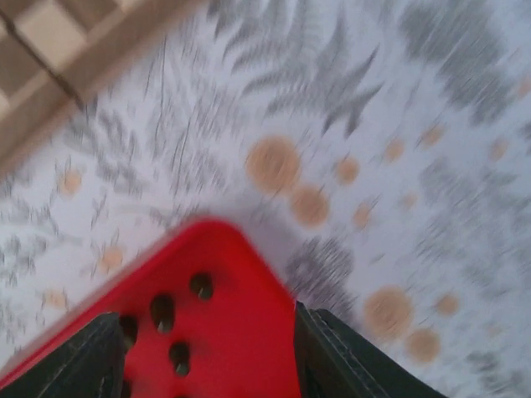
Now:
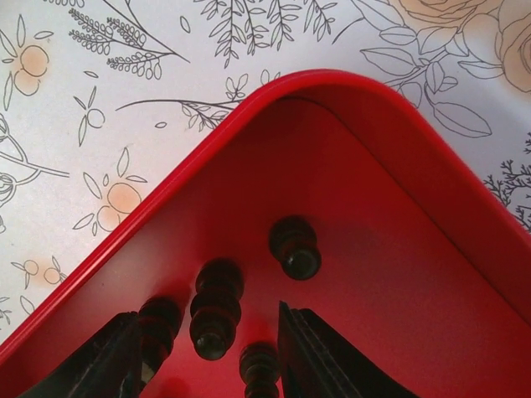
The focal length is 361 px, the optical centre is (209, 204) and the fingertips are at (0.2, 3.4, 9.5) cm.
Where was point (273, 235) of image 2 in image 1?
[191, 280]
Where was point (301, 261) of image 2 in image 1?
[205, 291]
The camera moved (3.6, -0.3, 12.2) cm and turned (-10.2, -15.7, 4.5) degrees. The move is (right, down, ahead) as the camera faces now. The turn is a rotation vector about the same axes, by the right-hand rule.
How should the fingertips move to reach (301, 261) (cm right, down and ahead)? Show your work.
Same point in image 1: (205, 291)
Lens distortion: small
Corrected for the turn = (205, 291) rotated by (10.2, 15.7, -4.5) degrees = (310, 223)
Parallax in y = 223 - 261 = -38 px
Pixels from centre = 223 - 204 = 19 px
Depth = (focal length * move down - pixels from centre * move ahead) / parallax = (361 * (-0.3) - 19 * 12.2) / (-38) = (-108.3 - 231.8) / (-38) = -340.1 / (-38) = 9.0 cm
Right of the camera = (x - centre x) * depth / focal length = (301 - 209) * 9.0 / 361 = 2.3 cm
Down from the camera = (y - centre y) * depth / focal length = (261 - 204) * 9.0 / 361 = 1.4 cm
Offset = (right, down, depth) - fingertips = (2.3, 1.4, 9.0) - (0.2, 3.4, 9.5) = (2.1, -2.0, -0.5) cm
If I closed now, would that point be between the fingertips? no
